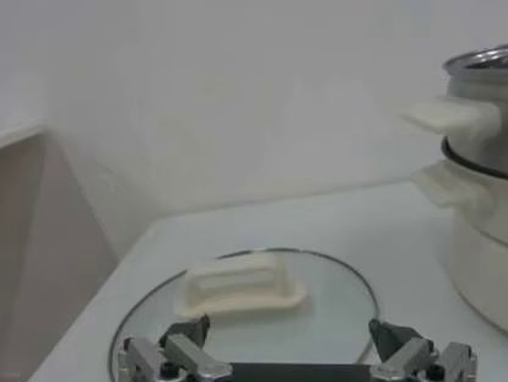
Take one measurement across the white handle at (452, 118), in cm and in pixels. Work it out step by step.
Actual span ≈ 7.7 cm
Edge pixels: (404, 111), (500, 126)
Apparent span = sqrt((500 - 404)^2 + (126 - 111)^2) = 97 px
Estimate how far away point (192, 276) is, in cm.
42.8
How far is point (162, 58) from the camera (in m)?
0.645
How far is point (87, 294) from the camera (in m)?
0.854
